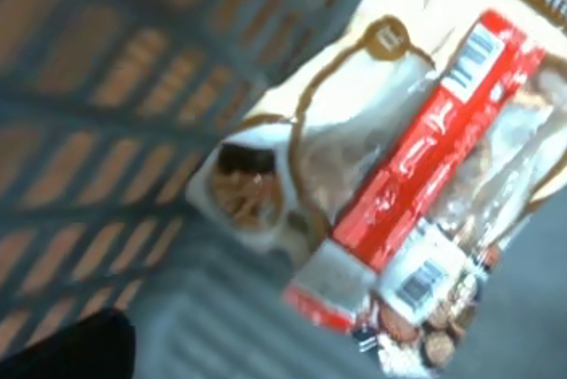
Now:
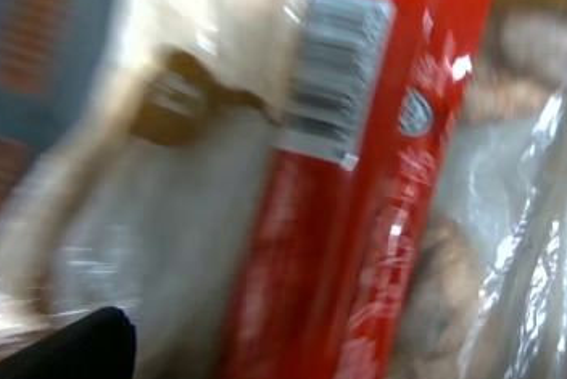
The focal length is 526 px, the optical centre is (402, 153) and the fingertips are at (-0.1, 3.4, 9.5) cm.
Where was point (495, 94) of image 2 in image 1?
[527, 96]
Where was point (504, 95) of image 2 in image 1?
[531, 98]
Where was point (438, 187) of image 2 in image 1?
[493, 123]
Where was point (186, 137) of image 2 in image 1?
[385, 58]
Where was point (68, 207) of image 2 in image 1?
[327, 70]
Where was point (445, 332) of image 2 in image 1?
[473, 179]
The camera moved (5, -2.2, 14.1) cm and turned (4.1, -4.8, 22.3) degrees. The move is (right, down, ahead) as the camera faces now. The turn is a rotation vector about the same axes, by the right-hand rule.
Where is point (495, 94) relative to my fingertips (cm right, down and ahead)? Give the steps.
Same point in image 1: (527, 96)
Lens distortion: small
Corrected for the turn = (527, 96) rotated by (-4.1, 4.8, -22.3) degrees = (548, 80)
Parallax in x = 548 − 495 = 53 px
Pixels from centre = 548 − 402 = 146 px
Depth = (focal length × move right − pixels from centre × move ahead) / parallax = (526 × 5 − 146 × 14.1) / 53 = (2630 − 2058.6) / 53 = 571.4 / 53 = 10.8 cm
Right of the camera = (x − centre x) × depth / focal length = (495 − 402) × 10.8 / 526 = 1.9 cm
Down from the camera = (y − centre y) × depth / focal length = (94 − 153) × 10.8 / 526 = -1.2 cm
From the fingertips = (right, down, depth) − fingertips = (1.9, -1.2, 10.8) − (-0.1, 3.4, 9.5) = (2.0, -4.6, 1.3) cm
Between the fingers? no
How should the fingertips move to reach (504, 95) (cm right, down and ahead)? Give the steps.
Same point in image 1: (531, 98)
Lens distortion: small
Corrected for the turn = (531, 98) rotated by (-4.1, 4.8, -22.3) degrees = (552, 80)
Parallax in x = 552 − 504 = 48 px
Pixels from centre = 552 − 402 = 150 px
Depth = (focal length × move right − pixels from centre × move ahead) / parallax = (526 × 5 − 150 × 14.1) / 48 = (2630 − 2115) / 48 = 515 / 48 = 10.7 cm
Right of the camera = (x − centre x) × depth / focal length = (504 − 402) × 10.7 / 526 = 2.1 cm
Down from the camera = (y − centre y) × depth / focal length = (95 − 153) × 10.7 / 526 = -1.2 cm
From the fingertips = (right, down, depth) − fingertips = (2.1, -1.2, 10.7) − (-0.1, 3.4, 9.5) = (2.2, -4.6, 1.2) cm
Between the fingers? no
